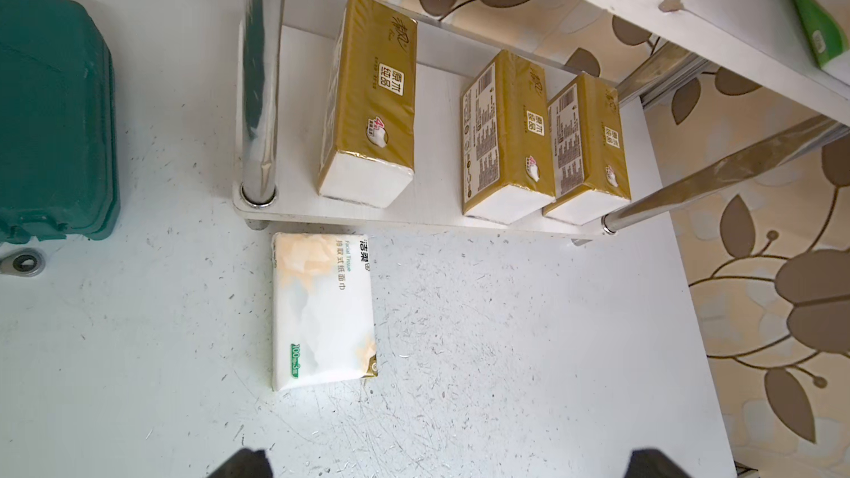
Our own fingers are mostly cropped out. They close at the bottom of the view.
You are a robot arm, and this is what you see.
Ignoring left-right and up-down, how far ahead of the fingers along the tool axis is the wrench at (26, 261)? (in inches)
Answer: 8.1 inches along the approach axis.
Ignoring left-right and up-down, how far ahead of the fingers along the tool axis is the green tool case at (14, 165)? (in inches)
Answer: 8.2 inches along the approach axis.
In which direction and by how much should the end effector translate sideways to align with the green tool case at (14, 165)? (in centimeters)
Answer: Roughly 31.4 centimeters left for the green tool case at (14, 165).
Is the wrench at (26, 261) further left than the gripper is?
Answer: yes
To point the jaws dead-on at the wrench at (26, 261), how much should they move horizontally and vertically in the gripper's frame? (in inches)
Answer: The sideways and vertical offset from the gripper's axis to the wrench at (26, 261) is 13.4 inches left and 2.1 inches down.
